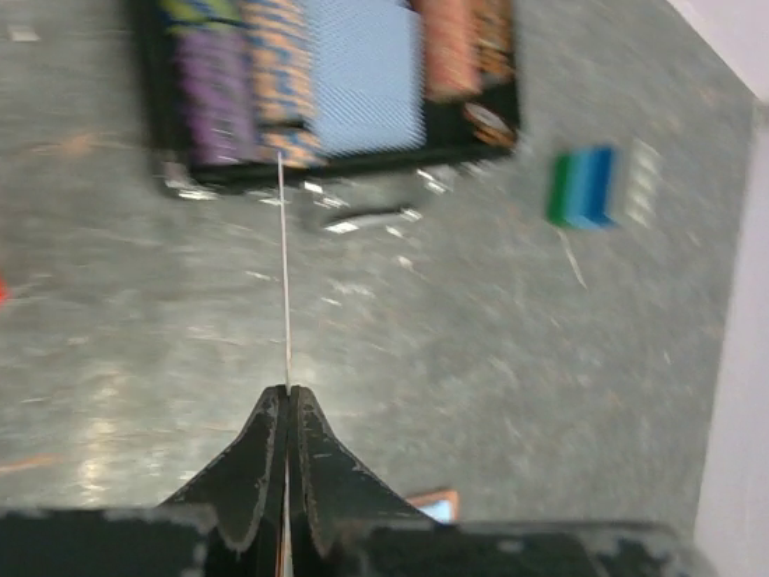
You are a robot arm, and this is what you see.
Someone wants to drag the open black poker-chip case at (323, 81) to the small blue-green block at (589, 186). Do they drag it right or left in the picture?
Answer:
right
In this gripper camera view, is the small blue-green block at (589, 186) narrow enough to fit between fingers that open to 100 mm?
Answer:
yep
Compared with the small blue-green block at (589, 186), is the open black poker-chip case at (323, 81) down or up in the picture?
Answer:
up
